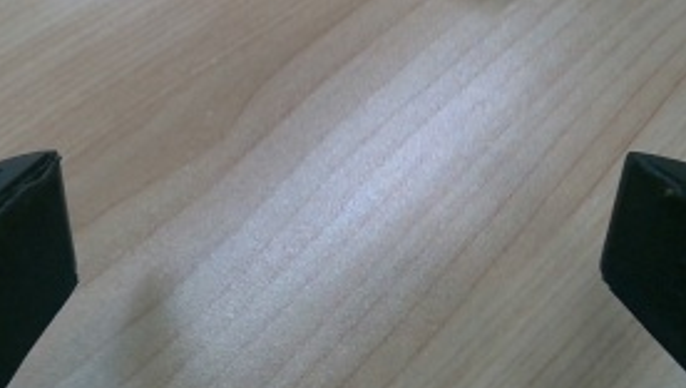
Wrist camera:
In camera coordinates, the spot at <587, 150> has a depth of 0.135 m.
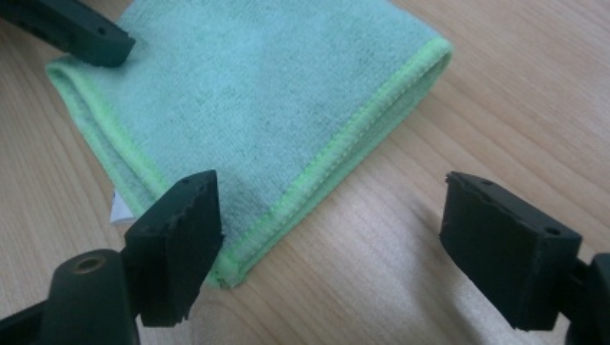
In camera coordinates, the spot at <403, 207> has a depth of 0.114 m.
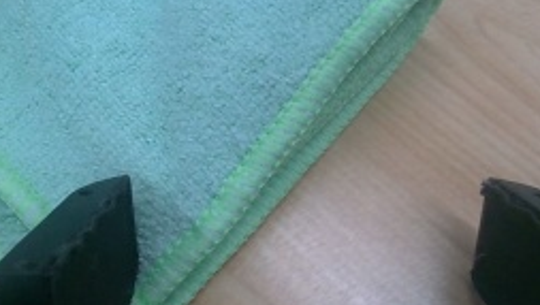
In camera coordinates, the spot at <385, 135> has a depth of 0.120 m.
